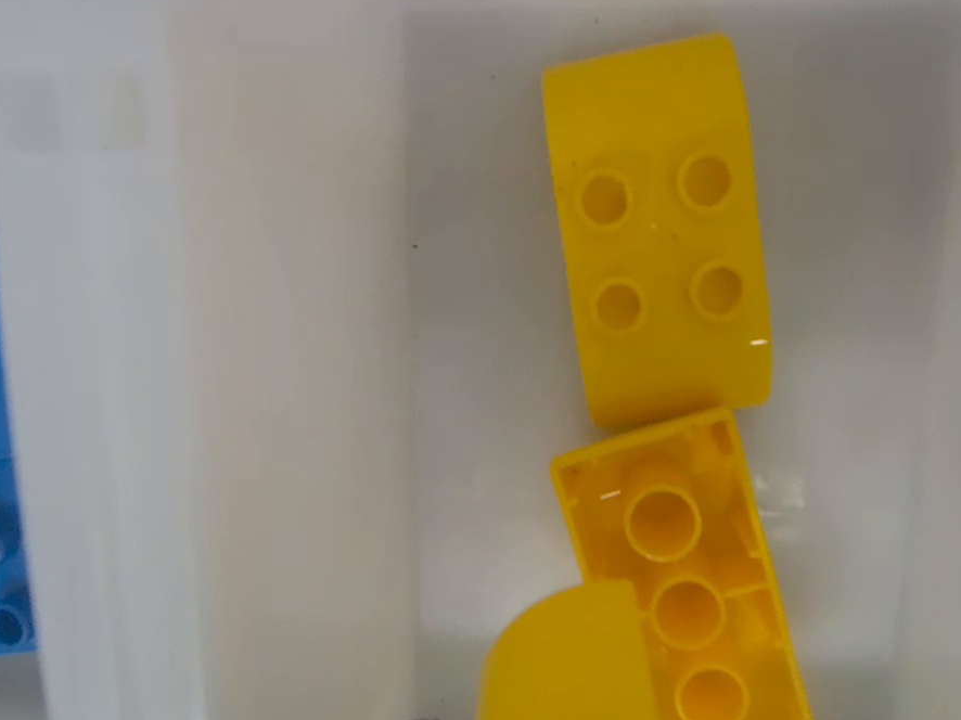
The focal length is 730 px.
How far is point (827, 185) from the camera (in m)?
0.132
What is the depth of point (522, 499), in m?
0.150
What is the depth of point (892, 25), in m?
0.122
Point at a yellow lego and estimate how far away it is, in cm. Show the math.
Pixel: (645, 112)
Edges: (564, 246), (757, 218)
Size in pixels = sqrt((757 - 564)**2 + (246 - 218)**2) = 195 px
Real size ~ 3.1 cm
Distance from the camera = focal length * real size / size in pixels = 730 * 3.1 / 195 = 11.6 cm
